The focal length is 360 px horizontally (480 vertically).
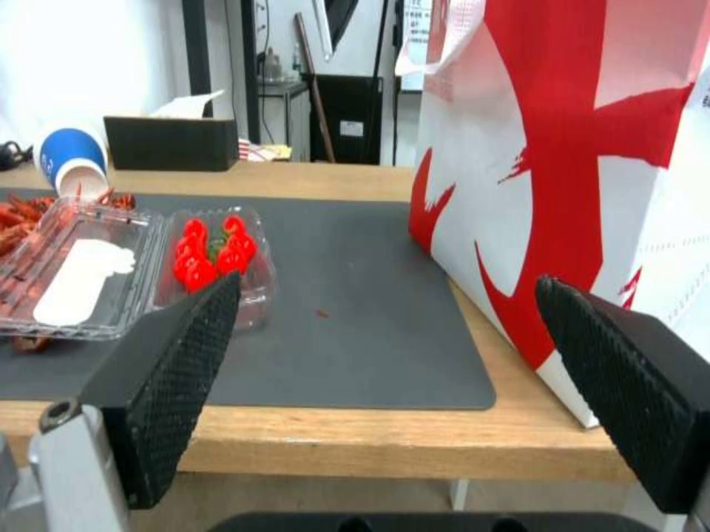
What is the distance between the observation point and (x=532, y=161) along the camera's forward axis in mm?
253

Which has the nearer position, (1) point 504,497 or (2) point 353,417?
(2) point 353,417

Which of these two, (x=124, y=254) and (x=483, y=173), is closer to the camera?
(x=483, y=173)

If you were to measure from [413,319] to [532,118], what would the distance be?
0.534ft

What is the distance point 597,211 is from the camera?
0.700 feet

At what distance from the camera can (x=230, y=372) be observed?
280 mm

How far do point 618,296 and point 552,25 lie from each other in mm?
131

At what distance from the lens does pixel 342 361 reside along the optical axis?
291 mm

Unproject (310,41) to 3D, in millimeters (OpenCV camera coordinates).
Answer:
(-324, -1235, 2580)

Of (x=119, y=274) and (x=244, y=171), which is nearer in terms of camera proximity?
(x=119, y=274)

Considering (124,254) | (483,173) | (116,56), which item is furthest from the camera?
(116,56)

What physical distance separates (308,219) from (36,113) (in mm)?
734

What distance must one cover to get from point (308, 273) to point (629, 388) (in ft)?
1.14

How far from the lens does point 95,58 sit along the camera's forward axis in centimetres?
72.9

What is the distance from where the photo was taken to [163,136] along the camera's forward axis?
0.72m

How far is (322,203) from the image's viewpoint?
1.982 ft

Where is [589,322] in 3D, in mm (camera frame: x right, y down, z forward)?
(62, 11, 95)

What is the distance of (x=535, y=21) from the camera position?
233 mm

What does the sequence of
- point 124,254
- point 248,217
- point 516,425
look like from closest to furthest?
point 516,425 < point 124,254 < point 248,217

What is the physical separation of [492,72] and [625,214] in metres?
0.13

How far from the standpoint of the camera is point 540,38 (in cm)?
23.2

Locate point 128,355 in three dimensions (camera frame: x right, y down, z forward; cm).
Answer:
(-5.1, 1.5, 8.0)

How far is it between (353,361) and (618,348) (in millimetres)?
221
